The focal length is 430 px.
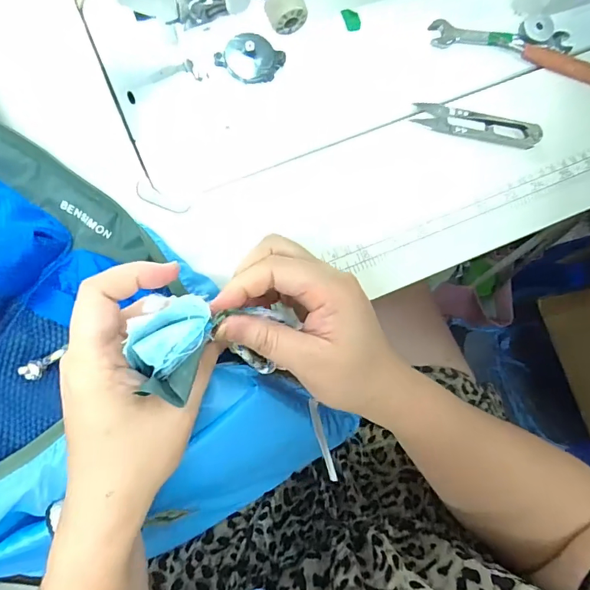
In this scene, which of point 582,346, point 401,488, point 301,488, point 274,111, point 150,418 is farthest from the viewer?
point 582,346

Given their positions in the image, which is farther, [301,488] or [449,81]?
[301,488]

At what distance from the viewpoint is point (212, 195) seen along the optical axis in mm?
317

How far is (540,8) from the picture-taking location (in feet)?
1.185

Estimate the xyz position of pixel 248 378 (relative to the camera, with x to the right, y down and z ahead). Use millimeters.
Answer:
(-28, 50, 259)

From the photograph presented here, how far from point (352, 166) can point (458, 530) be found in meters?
0.296

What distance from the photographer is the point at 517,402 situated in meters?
0.750

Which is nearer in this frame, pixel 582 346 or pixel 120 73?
pixel 120 73

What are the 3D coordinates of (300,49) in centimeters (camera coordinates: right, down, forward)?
(0.4, -19.2, 33.6)

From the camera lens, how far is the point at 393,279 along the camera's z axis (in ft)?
1.025

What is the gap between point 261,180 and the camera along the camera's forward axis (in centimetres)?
32.5

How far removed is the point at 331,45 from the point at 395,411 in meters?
0.283

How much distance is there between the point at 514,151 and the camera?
0.345 metres

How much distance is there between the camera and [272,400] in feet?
0.914

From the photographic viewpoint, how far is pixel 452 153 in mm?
339

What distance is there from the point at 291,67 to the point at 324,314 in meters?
0.219

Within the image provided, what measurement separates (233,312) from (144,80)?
213 millimetres

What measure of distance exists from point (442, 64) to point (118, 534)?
1.298 feet

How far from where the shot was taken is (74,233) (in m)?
0.284

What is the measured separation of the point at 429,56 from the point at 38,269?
335mm

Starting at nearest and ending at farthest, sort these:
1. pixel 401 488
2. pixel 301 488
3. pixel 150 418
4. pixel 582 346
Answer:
pixel 150 418, pixel 401 488, pixel 301 488, pixel 582 346

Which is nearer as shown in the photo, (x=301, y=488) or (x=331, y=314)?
(x=331, y=314)

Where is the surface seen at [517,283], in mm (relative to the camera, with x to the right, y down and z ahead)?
(420, -22, 814)
